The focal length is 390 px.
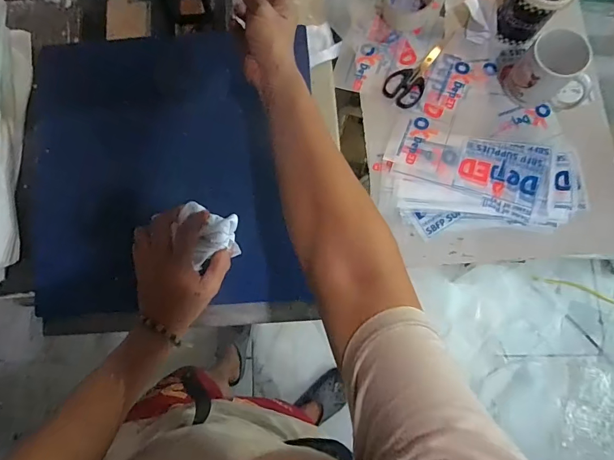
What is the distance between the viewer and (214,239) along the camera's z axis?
47.5 centimetres

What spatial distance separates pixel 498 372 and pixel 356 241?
47.46 inches

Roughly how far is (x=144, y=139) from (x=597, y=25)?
1.177m

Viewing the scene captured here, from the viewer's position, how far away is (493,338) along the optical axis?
1.321 m

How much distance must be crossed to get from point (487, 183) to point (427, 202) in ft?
0.321

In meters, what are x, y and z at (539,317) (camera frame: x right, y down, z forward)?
(0.765, 0.289, 1.318)

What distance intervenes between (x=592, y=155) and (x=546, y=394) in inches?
35.11

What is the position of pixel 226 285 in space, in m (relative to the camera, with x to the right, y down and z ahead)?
(-0.104, 0.071, 0.498)

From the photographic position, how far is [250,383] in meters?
1.276

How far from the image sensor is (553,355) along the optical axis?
129.0cm

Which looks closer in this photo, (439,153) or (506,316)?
(439,153)

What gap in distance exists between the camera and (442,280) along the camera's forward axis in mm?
1306

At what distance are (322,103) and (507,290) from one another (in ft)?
3.298

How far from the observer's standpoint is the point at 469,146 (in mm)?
642

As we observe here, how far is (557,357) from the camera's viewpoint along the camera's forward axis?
128.7 cm

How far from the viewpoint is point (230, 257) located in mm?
495

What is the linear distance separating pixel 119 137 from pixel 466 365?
1240 millimetres

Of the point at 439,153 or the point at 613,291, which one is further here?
the point at 613,291

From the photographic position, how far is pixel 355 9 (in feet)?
2.272

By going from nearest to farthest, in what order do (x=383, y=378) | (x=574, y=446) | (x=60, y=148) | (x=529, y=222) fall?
1. (x=383, y=378)
2. (x=60, y=148)
3. (x=529, y=222)
4. (x=574, y=446)

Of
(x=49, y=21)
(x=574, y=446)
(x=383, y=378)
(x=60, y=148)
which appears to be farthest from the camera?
(x=574, y=446)

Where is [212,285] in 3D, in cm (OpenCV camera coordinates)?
(-11.7, 6.8, 47.8)

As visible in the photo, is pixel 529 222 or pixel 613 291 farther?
pixel 613 291
